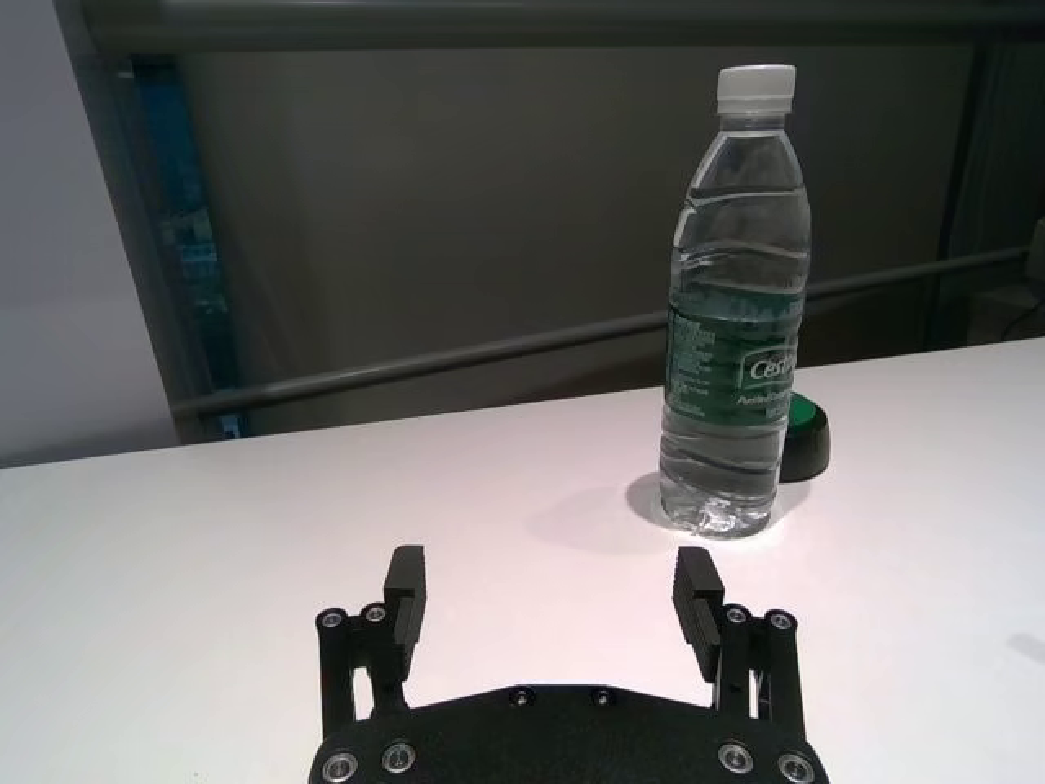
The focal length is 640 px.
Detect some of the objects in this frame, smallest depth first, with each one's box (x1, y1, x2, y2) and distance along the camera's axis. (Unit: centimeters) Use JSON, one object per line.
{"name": "clear plastic water bottle", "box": [660, 65, 810, 537], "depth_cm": 27.1}
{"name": "black and green button", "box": [780, 394, 831, 483], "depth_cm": 38.1}

